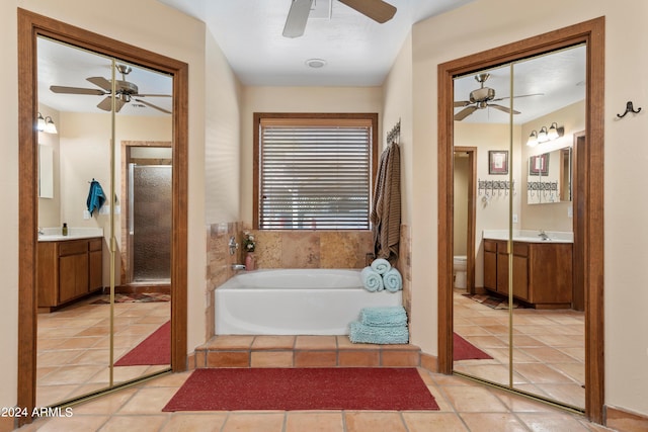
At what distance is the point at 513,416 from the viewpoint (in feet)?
6.30

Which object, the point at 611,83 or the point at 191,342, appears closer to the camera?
the point at 611,83

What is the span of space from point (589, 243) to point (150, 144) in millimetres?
2717

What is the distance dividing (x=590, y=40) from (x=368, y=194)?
7.58 feet

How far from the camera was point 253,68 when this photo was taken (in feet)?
10.9

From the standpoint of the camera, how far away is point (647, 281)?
67.8 inches

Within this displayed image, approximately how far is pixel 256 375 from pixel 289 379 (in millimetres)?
235

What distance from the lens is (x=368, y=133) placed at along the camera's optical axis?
3887 mm

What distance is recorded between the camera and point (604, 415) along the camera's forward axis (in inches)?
71.9

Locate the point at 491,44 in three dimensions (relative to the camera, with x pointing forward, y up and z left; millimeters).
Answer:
(2232, 1101, -1072)

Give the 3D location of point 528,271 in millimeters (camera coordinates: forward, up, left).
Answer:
(2203, -352, -1288)

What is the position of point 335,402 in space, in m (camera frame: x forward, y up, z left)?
(2.05, -1.09, -0.07)

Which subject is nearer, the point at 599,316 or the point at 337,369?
the point at 599,316

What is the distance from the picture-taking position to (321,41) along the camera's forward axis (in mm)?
2809

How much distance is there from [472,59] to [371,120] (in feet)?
5.28

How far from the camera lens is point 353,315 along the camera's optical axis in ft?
9.05

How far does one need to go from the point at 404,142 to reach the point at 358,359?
66.5 inches

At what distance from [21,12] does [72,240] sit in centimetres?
122

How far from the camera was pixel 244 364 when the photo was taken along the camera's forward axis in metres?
2.50

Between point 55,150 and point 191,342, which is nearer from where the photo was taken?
point 55,150

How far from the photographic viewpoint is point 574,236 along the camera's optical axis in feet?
6.57
